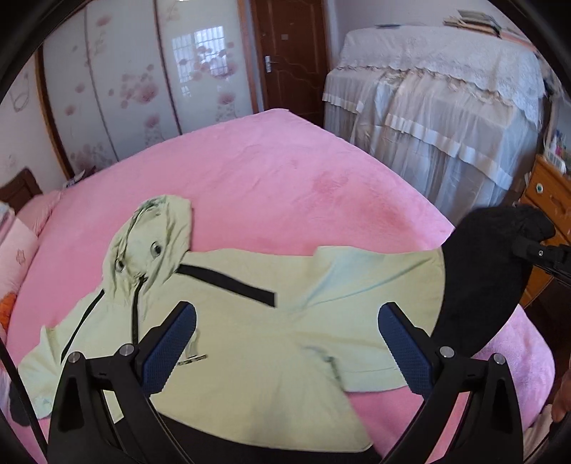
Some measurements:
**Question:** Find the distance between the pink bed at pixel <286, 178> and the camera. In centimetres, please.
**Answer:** 57.1 centimeters

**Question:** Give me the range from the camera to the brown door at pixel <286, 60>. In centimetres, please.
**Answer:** 196.9 centimeters

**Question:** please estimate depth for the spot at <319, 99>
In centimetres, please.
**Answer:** 243.6 centimeters

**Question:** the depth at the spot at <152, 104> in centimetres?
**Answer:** 140.1 centimeters

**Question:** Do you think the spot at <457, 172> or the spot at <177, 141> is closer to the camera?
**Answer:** The spot at <457, 172>

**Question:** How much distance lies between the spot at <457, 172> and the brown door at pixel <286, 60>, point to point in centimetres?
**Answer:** 237.2 centimeters

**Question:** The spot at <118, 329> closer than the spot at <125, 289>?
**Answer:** Yes

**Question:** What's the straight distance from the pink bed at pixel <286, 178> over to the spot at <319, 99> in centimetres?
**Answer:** 257.4 centimeters

